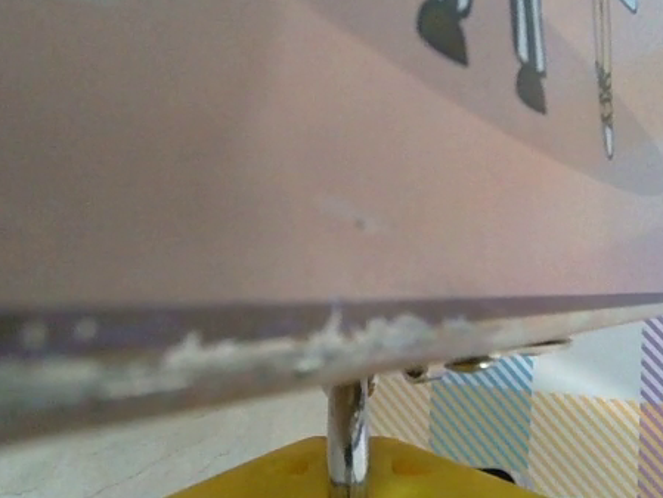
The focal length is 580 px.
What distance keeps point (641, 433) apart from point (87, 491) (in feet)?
1.48

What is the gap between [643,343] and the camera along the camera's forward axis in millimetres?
484

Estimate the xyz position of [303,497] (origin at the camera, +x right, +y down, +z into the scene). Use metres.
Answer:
(-0.003, 0.030, 0.070)

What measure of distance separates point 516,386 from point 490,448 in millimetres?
59

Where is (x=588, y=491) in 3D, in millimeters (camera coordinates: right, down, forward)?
(218, 205, 485)

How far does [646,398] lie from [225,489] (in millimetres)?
502

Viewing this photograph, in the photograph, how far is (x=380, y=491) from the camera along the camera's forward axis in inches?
2.78

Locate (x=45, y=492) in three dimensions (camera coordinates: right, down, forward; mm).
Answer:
(-86, 73, 175)

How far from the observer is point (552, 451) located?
19.50 inches

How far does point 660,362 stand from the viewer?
479 mm

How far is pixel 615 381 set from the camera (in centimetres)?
48.7

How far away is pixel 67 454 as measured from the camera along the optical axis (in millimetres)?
183

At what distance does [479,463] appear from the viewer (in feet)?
1.68

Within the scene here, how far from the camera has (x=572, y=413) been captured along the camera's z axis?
19.46 inches

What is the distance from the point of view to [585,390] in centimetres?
49.3
